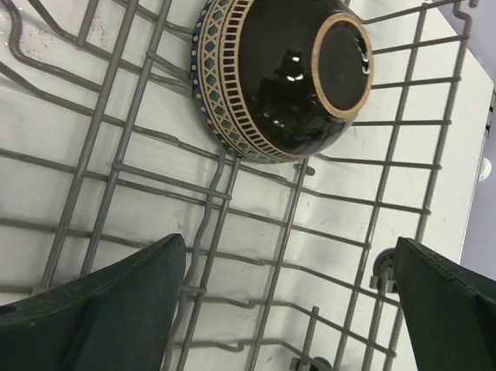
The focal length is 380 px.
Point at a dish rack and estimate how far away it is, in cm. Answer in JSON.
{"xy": [41, 140], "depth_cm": 16.9}
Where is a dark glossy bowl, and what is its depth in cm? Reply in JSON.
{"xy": [282, 58], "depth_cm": 18.2}
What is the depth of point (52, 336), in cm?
6.6
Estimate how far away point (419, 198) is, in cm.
41.4
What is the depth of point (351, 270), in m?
0.34
